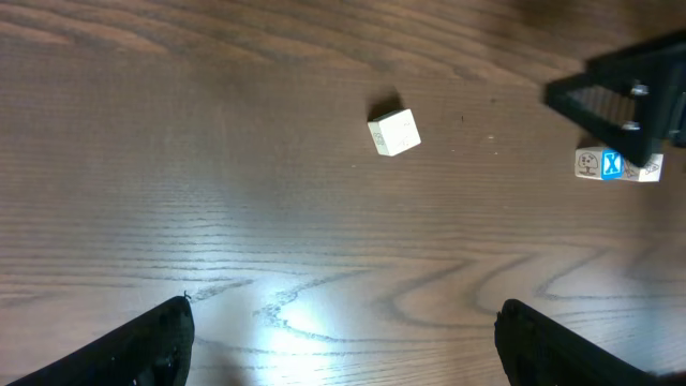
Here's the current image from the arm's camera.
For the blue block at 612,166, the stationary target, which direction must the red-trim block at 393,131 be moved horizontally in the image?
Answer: right
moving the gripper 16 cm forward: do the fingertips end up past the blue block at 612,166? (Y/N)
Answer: N
